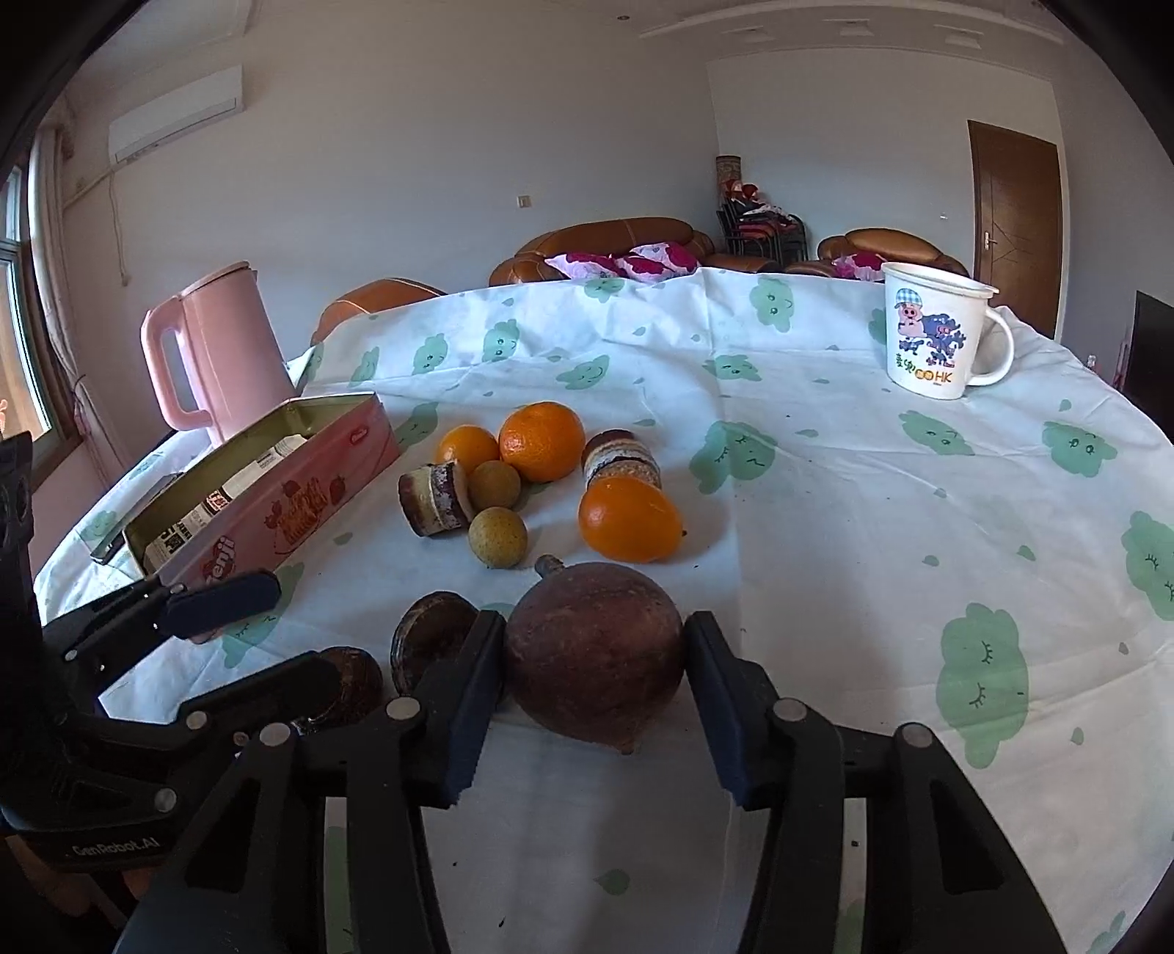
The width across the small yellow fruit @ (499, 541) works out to 2.6 cm.
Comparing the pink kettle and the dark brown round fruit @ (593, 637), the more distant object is the pink kettle.
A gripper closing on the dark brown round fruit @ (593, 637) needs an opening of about 4.4 cm.
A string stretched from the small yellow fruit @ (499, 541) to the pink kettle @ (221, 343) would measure 49.0 cm.
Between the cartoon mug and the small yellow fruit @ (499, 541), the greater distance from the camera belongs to the cartoon mug.
